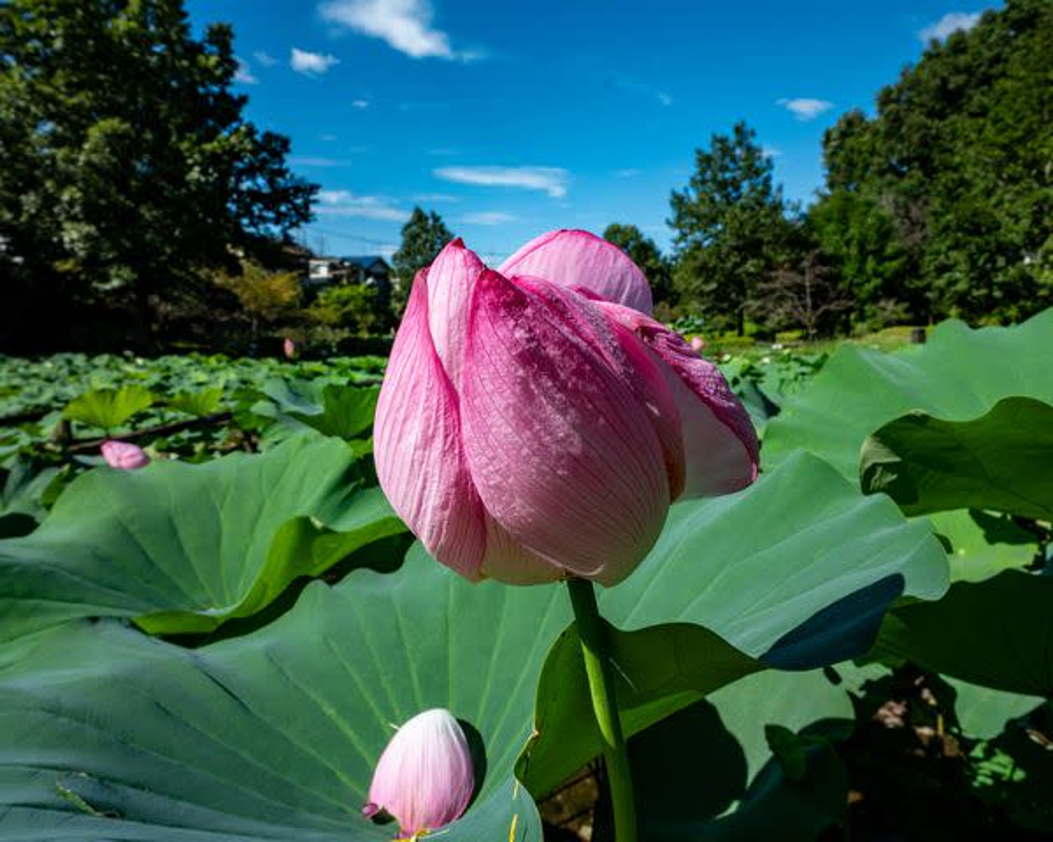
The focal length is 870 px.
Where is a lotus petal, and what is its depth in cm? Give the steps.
Location: (557, 437)
Edges: (483, 276), (623, 577)
Size in the image = sqrt((623 - 483)^2 + (577 - 276)^2) = 332 px
Actual size ≈ 10.7 cm
Depth = focal length * actual size / size in the image = 870 * 10.7 / 332 = 28.0 cm
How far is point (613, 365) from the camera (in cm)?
28.5
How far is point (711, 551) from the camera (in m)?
0.509
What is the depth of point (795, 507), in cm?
51.5
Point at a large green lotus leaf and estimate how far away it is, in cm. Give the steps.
Location: (737, 604)
Edges: (520, 762), (899, 513)
Size in the image = sqrt((899 - 520)^2 + (762 - 513)^2) = 453 px
Actual size ≈ 22.3 cm
Depth = focal length * actual size / size in the image = 870 * 22.3 / 453 = 42.8 cm
